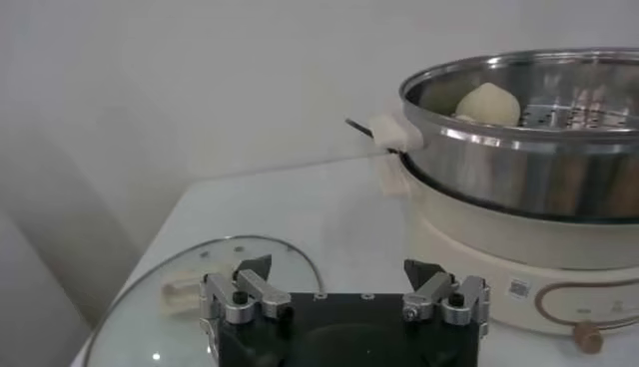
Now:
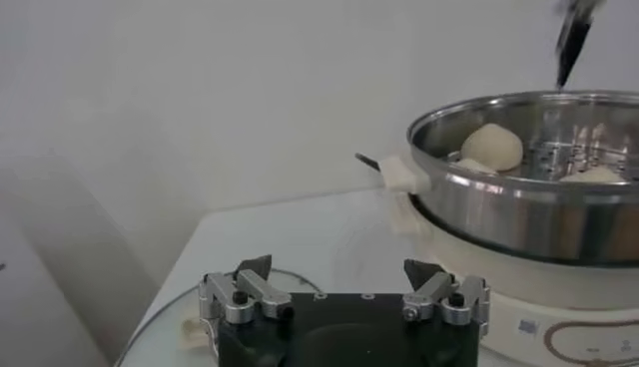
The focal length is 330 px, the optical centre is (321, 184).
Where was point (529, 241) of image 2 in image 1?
[524, 198]
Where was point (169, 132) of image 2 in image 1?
[151, 95]
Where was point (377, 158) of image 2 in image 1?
[369, 125]
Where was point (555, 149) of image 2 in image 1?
[553, 111]
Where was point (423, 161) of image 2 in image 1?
[417, 116]
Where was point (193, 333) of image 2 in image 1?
[174, 298]
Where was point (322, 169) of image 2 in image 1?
[312, 136]
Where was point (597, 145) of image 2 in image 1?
[597, 107]
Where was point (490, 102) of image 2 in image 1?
[488, 61]
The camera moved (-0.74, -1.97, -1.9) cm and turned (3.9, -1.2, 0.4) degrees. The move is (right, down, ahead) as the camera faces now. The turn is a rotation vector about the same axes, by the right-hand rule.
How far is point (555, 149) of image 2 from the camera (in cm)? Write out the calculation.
Match in image 1: (553, 111)
Lens distortion: small
With the camera's turn undone = (553, 111) rotated by (-3.9, 1.2, -0.4) degrees = (560, 132)
Disparity in y = 132 - 149 = -17 px
Pixels from centre = 132 - 184 = -52 px
Depth = (focal length × move down - pixels from centre × move ahead) / disparity = (330 × (-1.97) - (-52) × (-1.9)) / (-17) = (-650.1 - 98.8) / (-17) = -748.9 / (-17) = 44.1 cm
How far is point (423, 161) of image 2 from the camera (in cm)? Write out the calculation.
Match in image 1: (417, 116)
Lens distortion: small
With the camera's turn undone = (417, 116) rotated by (-3.9, 1.2, -0.4) degrees = (423, 138)
Disparity in y = 138 - 161 = -23 px
Pixels from centre = 138 - 184 = -46 px
Depth = (focal length × move down - pixels from centre × move ahead) / disparity = (330 × (-1.97) - (-46) × (-1.9)) / (-23) = (-650.1 - 87.4) / (-23) = -737.5 / (-23) = 32.1 cm
